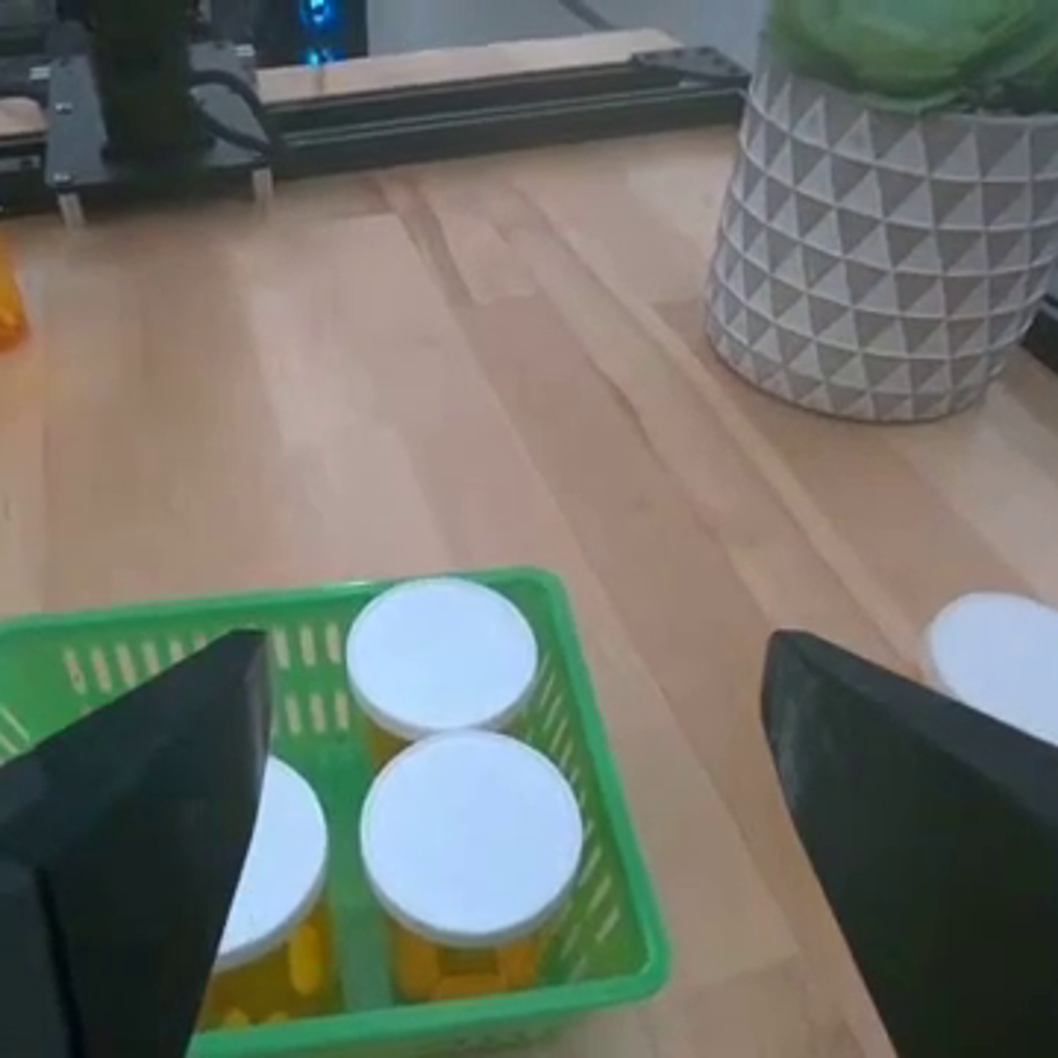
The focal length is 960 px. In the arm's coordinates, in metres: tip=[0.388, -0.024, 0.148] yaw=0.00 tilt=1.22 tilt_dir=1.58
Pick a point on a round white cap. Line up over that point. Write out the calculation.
Round white cap: pixel (1018, 659)
Going straight down, the gripper lands at: (509, 1044)
Offset right in the picture ≈ 0.123 m
Offset up in the picture ≈ 0.078 m
Picture right, in the arm's axes = (cos(yaw), sin(yaw)) = (cos(0.00), sin(0.00)) = (1.000, 0.000)
Picture up, in the arm's axes = (-sin(yaw), cos(yaw)) = (0.000, 1.000)
Move = offset right × picture right + offset up × picture up = 0.123 × (1.000, 0.000) + 0.078 × (0.000, 1.000) = (0.123, 0.078) m
Goal = tip + move = (0.388, -0.024) + (0.123, 0.078) = (0.511, 0.054) m
Length of the move = √(0.123² + 0.078²) = 0.146 m
Already lined up (within 0.02 m)? 0.146 ≥ 0.02, so no
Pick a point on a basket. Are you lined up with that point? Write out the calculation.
Basket: pixel (60, 659)
Going straight down, the gripper lands at: (509, 1044)
Offset right in the picture ≈ -0.113 m
Offset up in the picture ≈ 0.096 m
Picture right, in the arm's axes = (cos(yaw), sin(yaw)) = (cos(0.00), sin(0.00)) = (1.000, 0.000)
Picture up, in the arm's axes = (-sin(yaw), cos(yaw)) = (0.000, 1.000)
Move = offset right × picture right + offset up × picture up = -0.113 × (1.000, 0.000) + 0.096 × (0.000, 1.000) = (-0.113, 0.096) m
Goal = tip + move = (0.388, -0.024) + (-0.113, 0.096) = (0.275, 0.072) m
Length of the move = √((-0.113)² + 0.096²) = 0.148 m
Lined up (within 0.02 m)? 0.148 ≥ 0.02, so no
